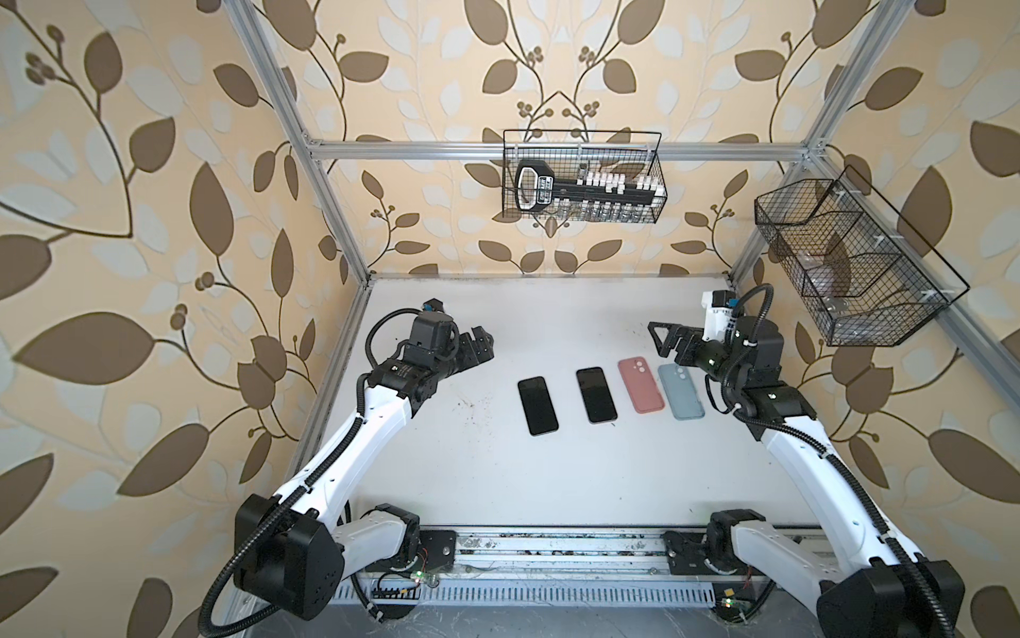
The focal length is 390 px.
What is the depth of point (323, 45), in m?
0.789
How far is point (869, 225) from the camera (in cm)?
73.8
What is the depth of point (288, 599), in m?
0.403
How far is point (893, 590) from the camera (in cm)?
37.2
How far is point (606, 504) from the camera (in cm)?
81.3
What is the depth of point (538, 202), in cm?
88.2
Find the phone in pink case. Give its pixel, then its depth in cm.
(599, 406), 94.7 cm
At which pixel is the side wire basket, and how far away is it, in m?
(865, 278), 0.740 m
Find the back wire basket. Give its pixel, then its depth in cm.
(576, 175), 82.2 cm
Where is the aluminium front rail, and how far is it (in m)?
(495, 564), 0.741 m
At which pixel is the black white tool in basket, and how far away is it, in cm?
(536, 187), 85.2 cm
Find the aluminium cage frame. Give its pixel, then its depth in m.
(314, 153), 0.938 m
